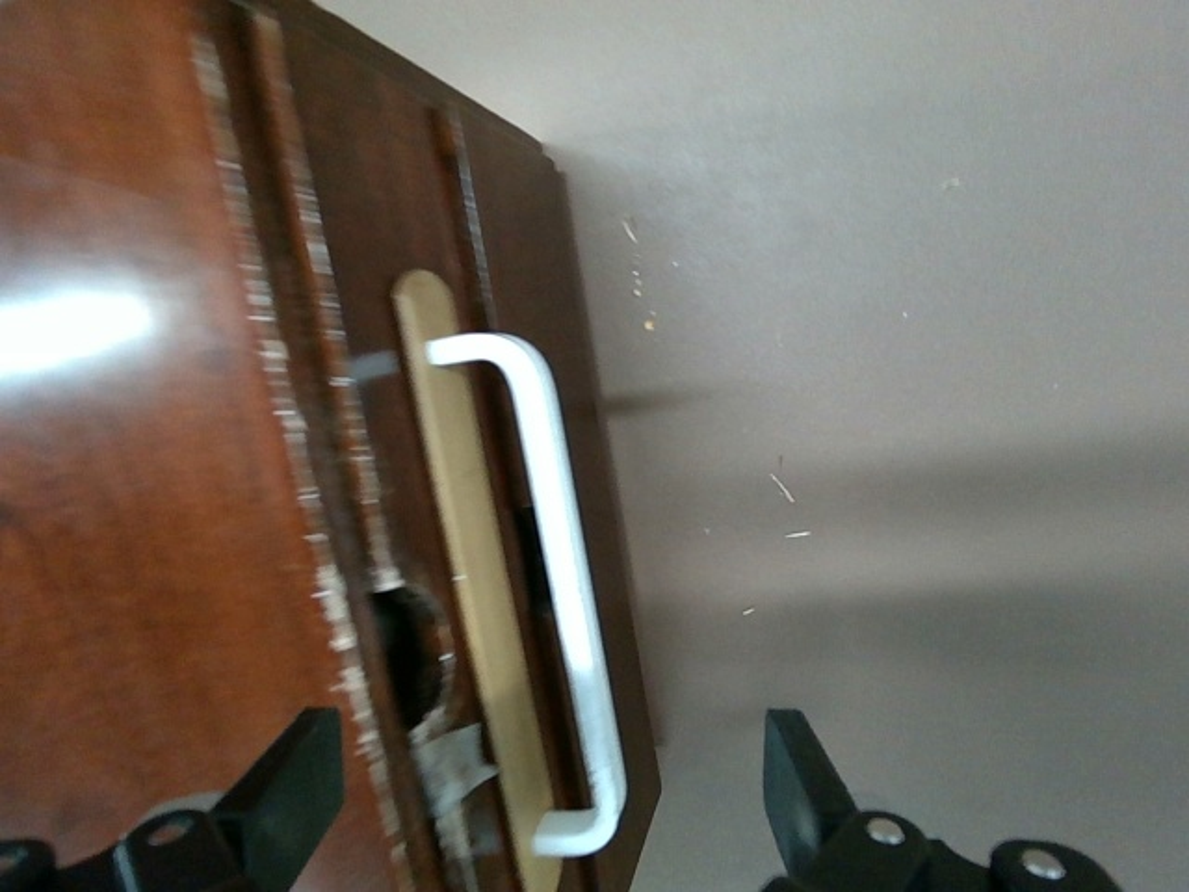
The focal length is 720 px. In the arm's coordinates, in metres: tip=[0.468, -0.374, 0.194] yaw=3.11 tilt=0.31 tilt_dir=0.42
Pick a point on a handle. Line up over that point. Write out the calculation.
Handle: at (567, 835)
Going straight down, the gripper lands at: (695, 490)
Error right in the image ≈ -0.012 m
Error up in the image ≈ -0.066 m
Image right, in the arm's axes = (cos(yaw), sin(yaw)) = (cos(3.11), sin(3.11)) = (-1.000, 0.032)
Image up, in the arm's axes = (-sin(yaw), cos(yaw)) = (-0.032, -1.000)
Move = error right × image right + error up × image up = -0.012 × (-1.000, 0.032) + (-0.066) × (-0.032, -1.000) = (0.014, 0.066) m
New position = tip + move = (0.468, -0.374) + (0.014, 0.066) = (0.482, -0.308) m
Distance to move = √(0.014² + 0.066²) = 0.067 m
Lined up before moving (within 0.02 m)? 0.067 ≥ 0.02, so no
